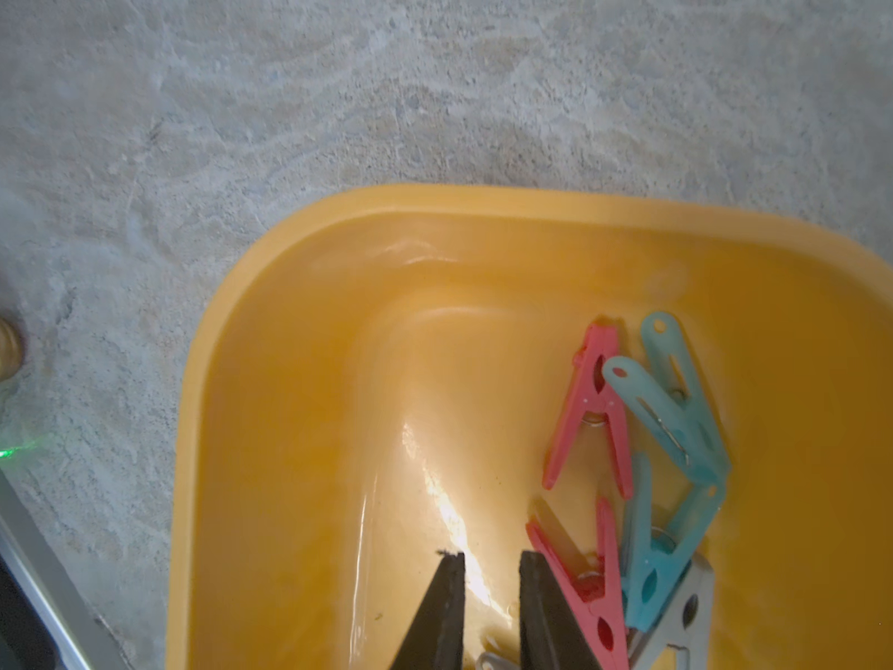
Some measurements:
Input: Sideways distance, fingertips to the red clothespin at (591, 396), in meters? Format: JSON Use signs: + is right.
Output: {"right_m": 0.033}
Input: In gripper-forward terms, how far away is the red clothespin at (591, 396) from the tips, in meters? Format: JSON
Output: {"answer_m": 0.045}
